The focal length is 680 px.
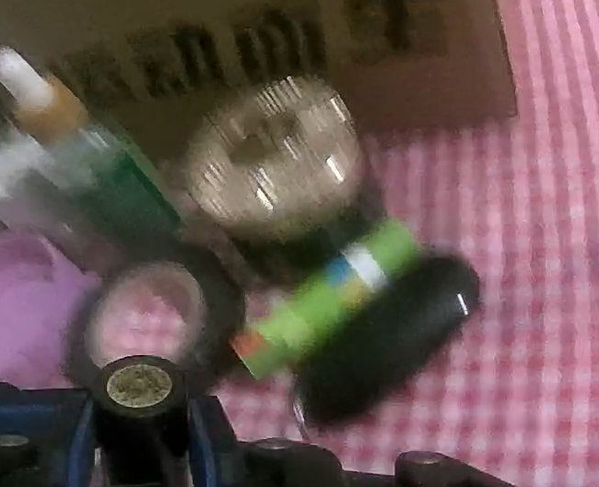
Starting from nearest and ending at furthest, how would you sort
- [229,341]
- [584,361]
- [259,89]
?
[584,361] < [229,341] < [259,89]

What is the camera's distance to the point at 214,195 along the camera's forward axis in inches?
8.37

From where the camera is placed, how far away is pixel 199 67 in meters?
0.23

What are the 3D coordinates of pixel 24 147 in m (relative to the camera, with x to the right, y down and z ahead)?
(-0.108, -0.039, 0.257)

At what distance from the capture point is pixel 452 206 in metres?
0.22

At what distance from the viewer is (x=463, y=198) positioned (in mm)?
224

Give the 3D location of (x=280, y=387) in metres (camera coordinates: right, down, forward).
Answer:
(-0.005, 0.044, 0.208)

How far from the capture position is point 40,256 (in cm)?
26.9

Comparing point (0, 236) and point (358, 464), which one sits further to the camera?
point (0, 236)

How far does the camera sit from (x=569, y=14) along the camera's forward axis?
0.825 feet

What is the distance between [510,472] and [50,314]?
7.12 inches

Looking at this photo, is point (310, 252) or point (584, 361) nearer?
point (584, 361)

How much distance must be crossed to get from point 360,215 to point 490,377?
0.06 meters

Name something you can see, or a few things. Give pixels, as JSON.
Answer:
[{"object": "gold end cap", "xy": [136, 383]}]

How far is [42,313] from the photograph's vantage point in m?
0.26

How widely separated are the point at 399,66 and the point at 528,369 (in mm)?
103

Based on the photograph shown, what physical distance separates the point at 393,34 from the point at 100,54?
0.342 ft

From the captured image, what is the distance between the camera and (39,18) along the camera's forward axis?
0.726ft
